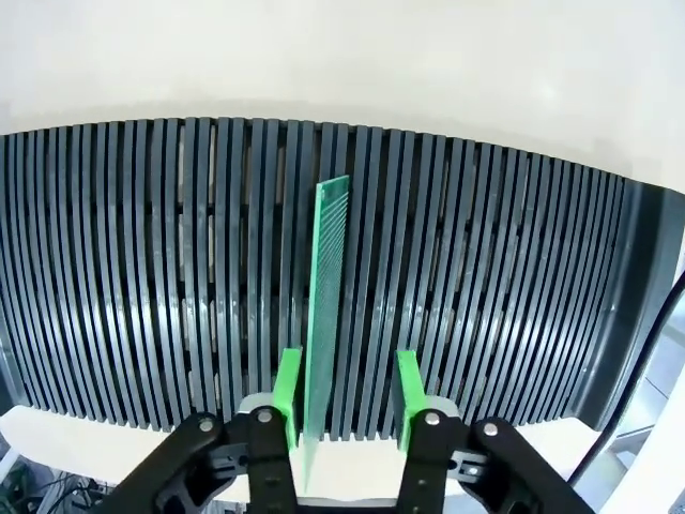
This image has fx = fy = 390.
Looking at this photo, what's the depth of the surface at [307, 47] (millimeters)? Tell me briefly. Somewhere near 172 mm.
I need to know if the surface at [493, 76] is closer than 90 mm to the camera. No
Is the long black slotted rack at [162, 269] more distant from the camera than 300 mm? No
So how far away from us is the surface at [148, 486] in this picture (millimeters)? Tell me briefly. 71 mm, roughly.
